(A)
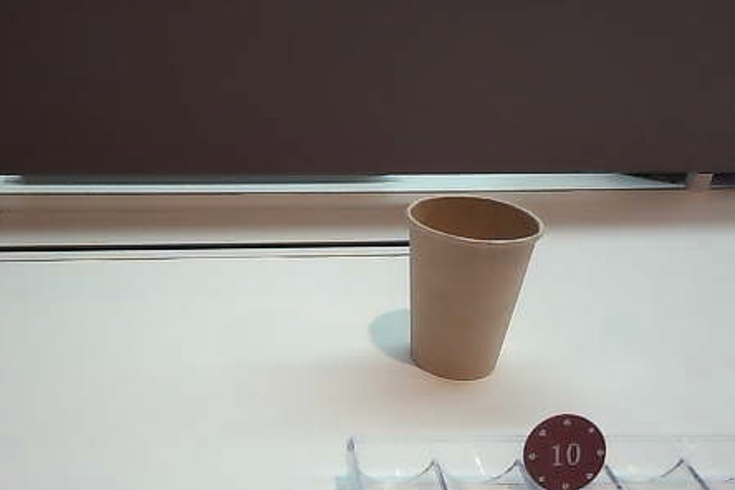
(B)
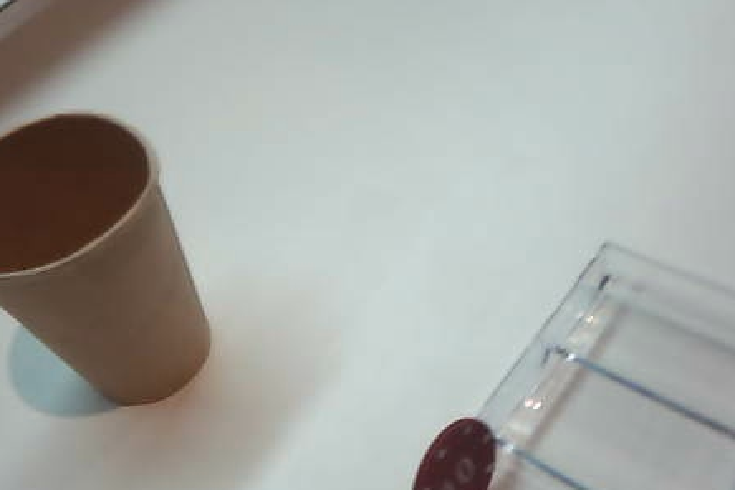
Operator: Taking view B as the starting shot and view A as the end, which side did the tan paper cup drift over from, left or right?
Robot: left
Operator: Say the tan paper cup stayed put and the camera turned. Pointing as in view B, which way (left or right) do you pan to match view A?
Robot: left
